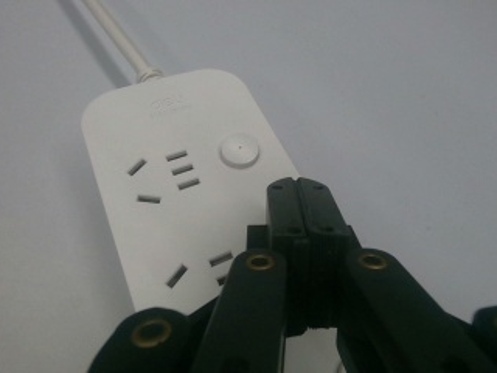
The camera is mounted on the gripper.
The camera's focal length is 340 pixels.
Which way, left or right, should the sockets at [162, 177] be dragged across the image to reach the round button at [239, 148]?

right

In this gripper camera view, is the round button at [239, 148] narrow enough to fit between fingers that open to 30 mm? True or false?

True

